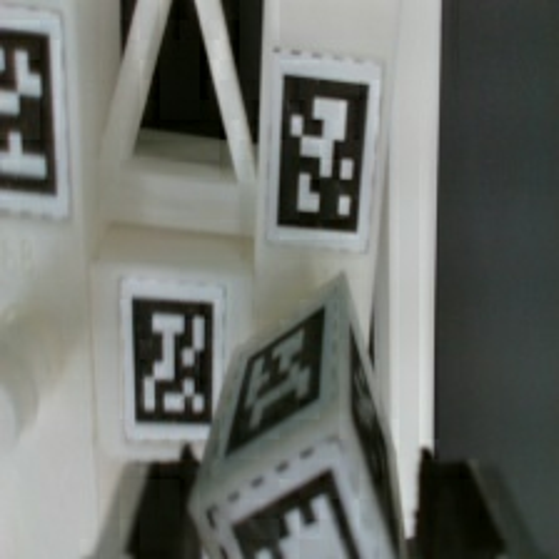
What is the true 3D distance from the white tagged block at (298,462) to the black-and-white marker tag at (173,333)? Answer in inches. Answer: ~1.9 inches
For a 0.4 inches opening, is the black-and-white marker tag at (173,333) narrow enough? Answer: No.
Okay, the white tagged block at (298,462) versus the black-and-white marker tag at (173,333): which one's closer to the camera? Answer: The white tagged block, it seems.
